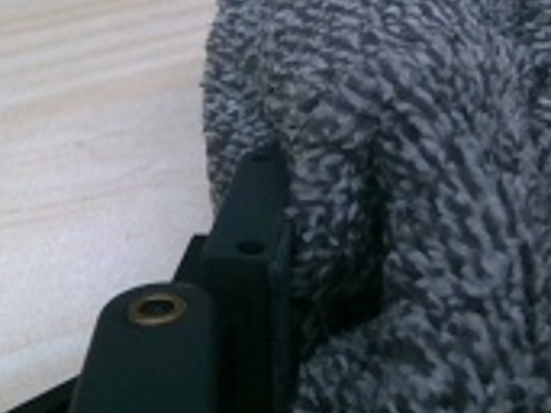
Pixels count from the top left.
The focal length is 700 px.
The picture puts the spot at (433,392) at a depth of 74 millimeters.
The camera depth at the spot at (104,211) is 158 millimeters.
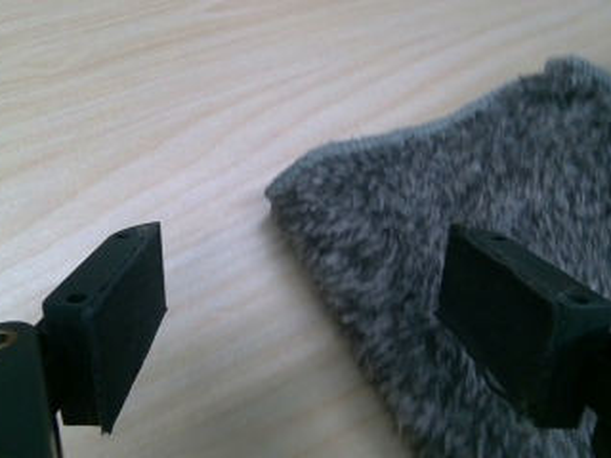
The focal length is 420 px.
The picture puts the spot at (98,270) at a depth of 70 millimeters.
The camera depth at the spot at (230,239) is 140 millimeters.
